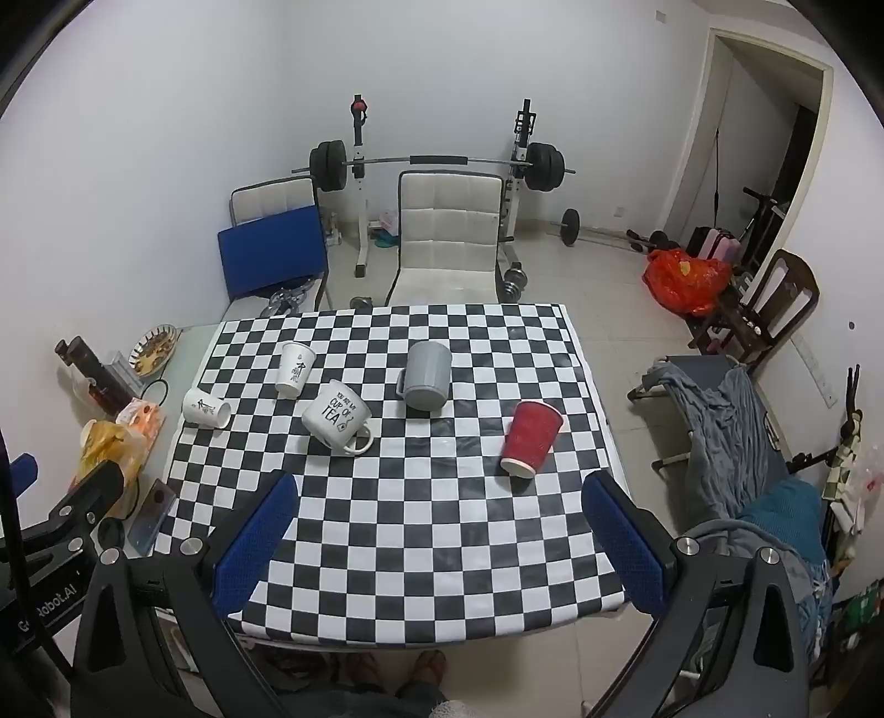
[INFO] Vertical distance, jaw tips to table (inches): 16.6
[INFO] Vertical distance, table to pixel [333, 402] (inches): 3.6
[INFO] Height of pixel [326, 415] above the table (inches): 3.4
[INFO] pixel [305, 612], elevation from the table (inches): 0.0
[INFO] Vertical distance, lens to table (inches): 21.5
